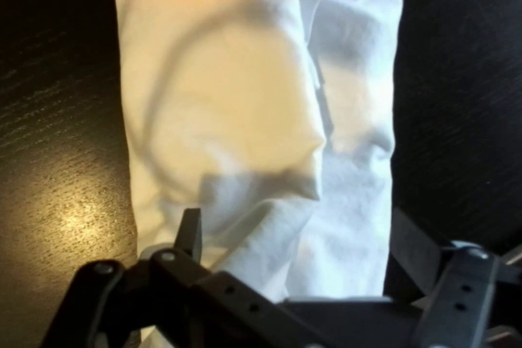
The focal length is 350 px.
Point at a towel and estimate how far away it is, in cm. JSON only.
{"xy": [256, 76], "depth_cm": 18.8}
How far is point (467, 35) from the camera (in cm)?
22.7
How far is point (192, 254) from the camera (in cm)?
12.7
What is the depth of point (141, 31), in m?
0.199
